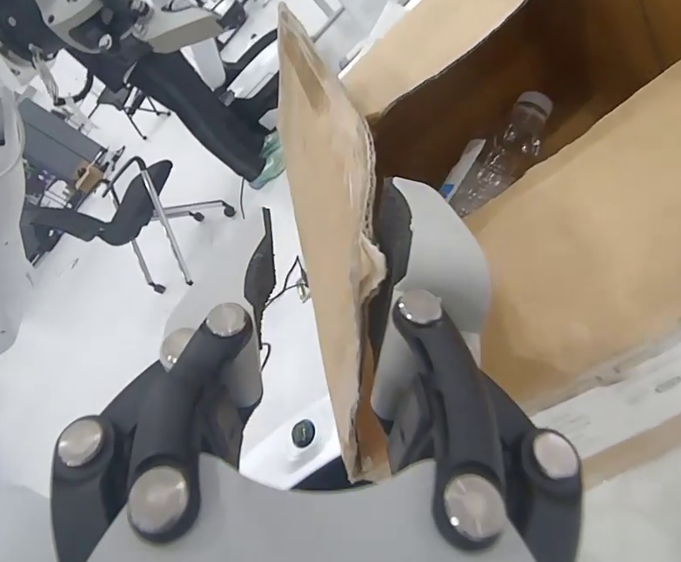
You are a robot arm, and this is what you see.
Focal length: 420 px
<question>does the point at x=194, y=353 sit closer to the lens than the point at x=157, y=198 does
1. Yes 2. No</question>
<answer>1</answer>
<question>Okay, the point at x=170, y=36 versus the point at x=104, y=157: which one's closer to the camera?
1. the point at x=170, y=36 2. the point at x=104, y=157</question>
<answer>1</answer>
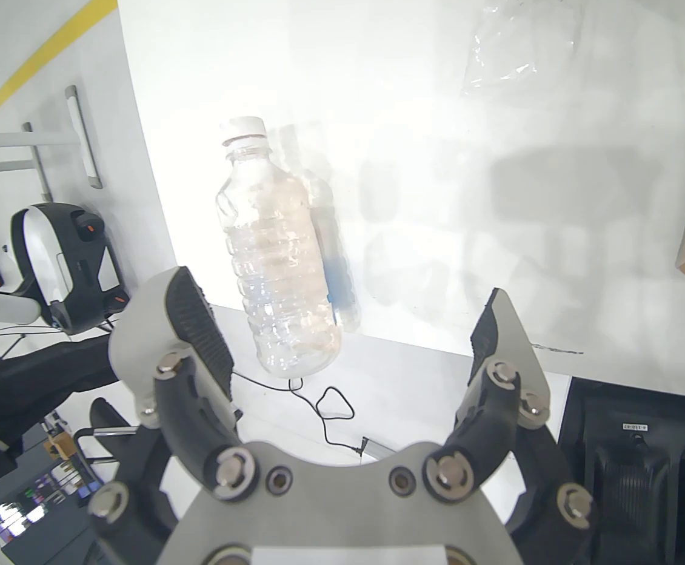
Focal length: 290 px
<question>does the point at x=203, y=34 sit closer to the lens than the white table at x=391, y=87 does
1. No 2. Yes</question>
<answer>1</answer>
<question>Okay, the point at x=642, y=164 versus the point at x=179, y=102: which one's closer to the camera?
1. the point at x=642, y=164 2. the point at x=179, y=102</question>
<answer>1</answer>
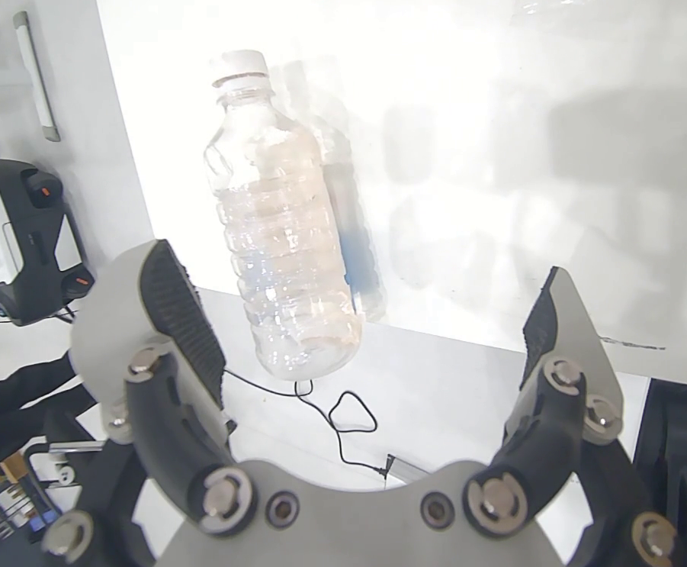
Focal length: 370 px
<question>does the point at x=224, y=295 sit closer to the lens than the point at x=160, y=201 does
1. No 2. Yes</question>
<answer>1</answer>
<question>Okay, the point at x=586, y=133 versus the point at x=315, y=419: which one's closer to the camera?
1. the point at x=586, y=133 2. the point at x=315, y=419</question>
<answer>1</answer>
